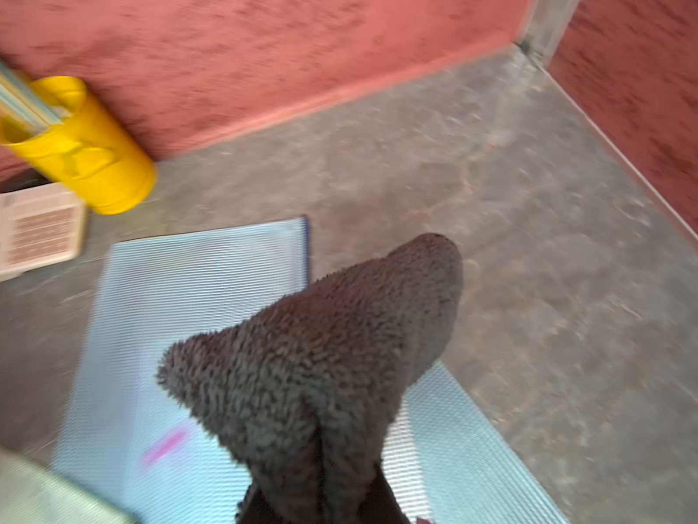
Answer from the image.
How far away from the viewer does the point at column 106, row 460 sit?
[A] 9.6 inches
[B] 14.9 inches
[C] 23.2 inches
A
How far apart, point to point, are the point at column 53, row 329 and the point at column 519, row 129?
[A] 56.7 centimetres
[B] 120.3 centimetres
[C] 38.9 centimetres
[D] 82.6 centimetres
A
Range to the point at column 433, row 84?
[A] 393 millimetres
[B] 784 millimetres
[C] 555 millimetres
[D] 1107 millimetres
A
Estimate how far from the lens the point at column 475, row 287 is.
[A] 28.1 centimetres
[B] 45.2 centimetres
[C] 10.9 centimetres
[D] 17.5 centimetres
A
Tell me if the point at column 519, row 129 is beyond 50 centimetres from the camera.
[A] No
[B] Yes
A
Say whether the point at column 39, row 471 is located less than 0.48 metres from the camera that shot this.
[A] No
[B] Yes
B
